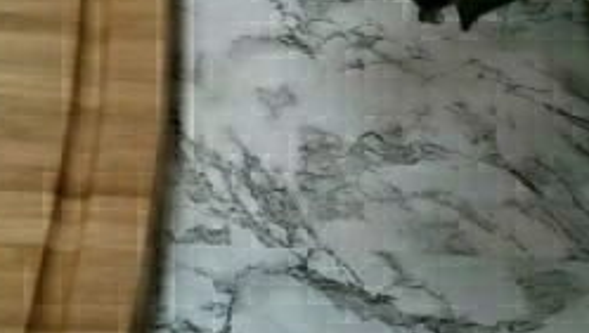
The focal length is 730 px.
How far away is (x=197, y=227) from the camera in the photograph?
21.8 cm

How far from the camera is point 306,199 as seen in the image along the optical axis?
8.77 inches

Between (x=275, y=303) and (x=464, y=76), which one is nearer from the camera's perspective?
(x=275, y=303)

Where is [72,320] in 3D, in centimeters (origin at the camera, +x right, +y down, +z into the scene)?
(-5.6, 3.9, 18.9)

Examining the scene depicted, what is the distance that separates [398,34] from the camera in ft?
0.814

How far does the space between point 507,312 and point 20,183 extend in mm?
141

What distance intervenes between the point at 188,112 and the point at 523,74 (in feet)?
0.368

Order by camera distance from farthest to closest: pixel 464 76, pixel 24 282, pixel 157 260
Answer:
pixel 464 76, pixel 157 260, pixel 24 282

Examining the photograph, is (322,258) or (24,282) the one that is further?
(322,258)

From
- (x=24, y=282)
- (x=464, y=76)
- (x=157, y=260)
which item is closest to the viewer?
(x=24, y=282)

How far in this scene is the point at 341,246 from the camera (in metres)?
0.216

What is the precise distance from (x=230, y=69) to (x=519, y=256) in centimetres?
10.9

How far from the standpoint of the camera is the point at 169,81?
0.226 metres

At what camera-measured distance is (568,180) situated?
0.225 metres

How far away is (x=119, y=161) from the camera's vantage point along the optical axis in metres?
0.207

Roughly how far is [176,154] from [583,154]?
0.129 meters

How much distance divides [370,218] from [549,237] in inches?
2.14

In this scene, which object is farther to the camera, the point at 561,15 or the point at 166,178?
the point at 561,15

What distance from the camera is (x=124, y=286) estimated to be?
0.631 feet

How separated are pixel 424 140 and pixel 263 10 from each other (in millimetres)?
72

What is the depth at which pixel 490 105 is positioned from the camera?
23.7 centimetres

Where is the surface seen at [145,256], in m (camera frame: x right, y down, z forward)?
(-0.039, 0.024, 0.197)

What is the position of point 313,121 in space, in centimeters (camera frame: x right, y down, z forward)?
(0.6, -1.4, 23.4)
